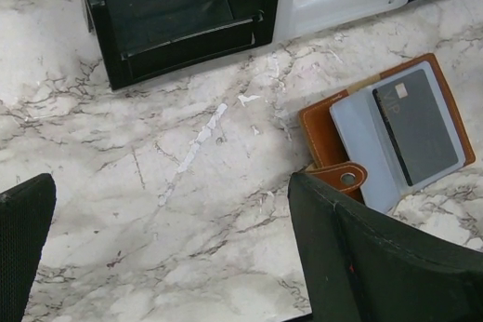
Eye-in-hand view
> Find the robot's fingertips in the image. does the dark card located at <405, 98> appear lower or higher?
higher
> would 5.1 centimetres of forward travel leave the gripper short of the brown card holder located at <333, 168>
yes
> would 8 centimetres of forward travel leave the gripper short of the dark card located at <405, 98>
yes
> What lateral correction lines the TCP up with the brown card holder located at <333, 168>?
right by 10.3 centimetres
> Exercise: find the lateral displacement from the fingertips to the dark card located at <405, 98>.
right by 18.5 centimetres
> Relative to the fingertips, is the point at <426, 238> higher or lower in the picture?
lower
